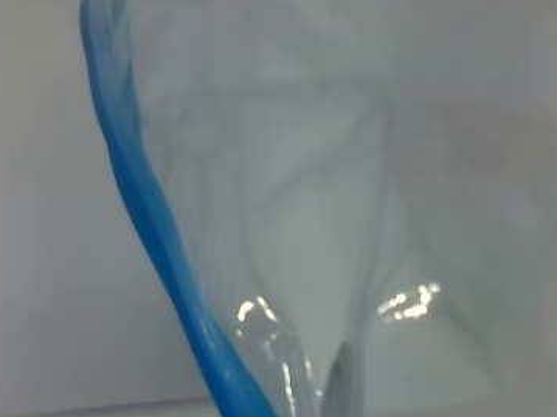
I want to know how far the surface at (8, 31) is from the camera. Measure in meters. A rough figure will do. 0.72
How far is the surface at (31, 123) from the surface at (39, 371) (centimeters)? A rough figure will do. 26
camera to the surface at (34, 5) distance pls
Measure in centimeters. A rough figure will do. 71
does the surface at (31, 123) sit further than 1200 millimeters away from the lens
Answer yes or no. No
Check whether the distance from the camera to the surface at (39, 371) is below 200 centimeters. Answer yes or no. Yes
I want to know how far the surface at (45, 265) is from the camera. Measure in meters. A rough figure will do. 0.83
